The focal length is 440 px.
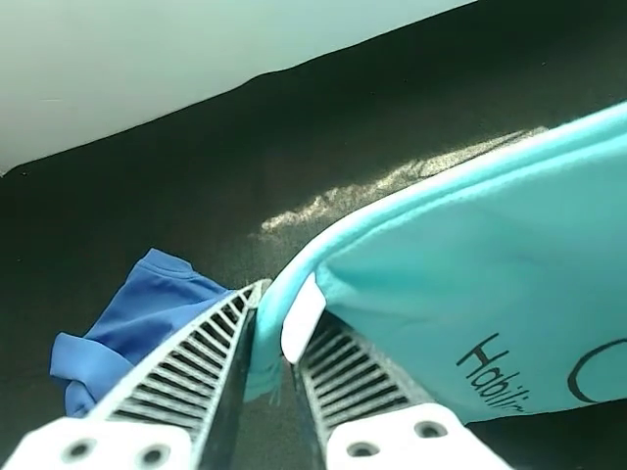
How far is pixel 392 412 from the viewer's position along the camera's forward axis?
0.080 metres

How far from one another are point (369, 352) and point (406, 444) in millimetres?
25

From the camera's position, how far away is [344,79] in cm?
55.6

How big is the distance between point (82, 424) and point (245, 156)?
0.486 meters

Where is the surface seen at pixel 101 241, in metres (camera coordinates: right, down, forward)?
(-0.245, 0.016, 0.544)

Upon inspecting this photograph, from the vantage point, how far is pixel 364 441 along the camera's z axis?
74 millimetres

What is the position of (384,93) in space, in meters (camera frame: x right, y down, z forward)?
(0.096, -0.159, 0.525)

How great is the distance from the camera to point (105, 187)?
592 millimetres

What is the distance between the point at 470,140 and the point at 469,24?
172 mm

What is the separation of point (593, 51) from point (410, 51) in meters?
0.191

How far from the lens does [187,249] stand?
0.497 metres

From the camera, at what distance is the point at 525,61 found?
0.488 metres

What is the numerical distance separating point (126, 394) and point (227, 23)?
1.513ft

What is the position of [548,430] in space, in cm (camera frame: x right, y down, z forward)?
(17.2, 14.2, 31.3)

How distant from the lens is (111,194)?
582 mm

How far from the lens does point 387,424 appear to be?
7.7 centimetres

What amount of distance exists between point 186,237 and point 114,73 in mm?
202

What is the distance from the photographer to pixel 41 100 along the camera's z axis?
1.730ft
